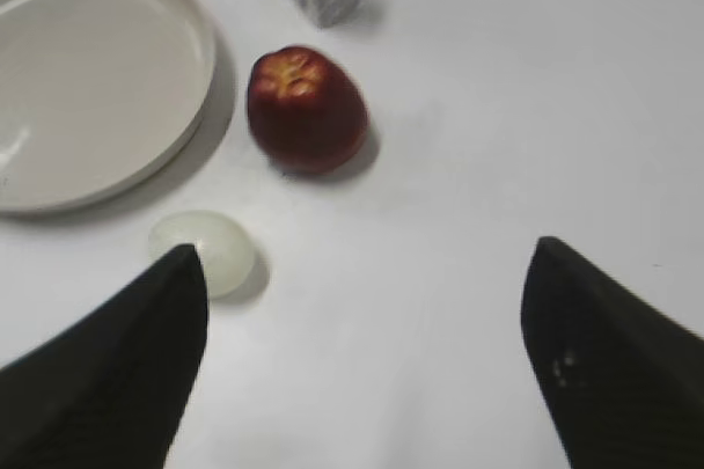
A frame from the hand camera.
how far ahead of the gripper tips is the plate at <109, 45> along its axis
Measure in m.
0.246 m
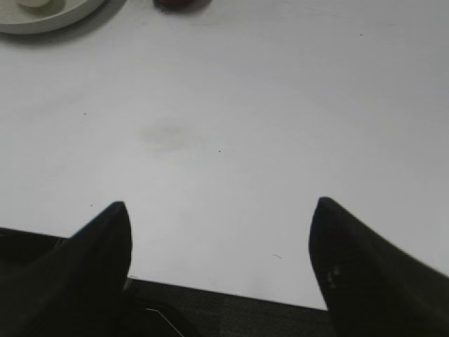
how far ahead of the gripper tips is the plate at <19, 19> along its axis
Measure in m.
0.309 m
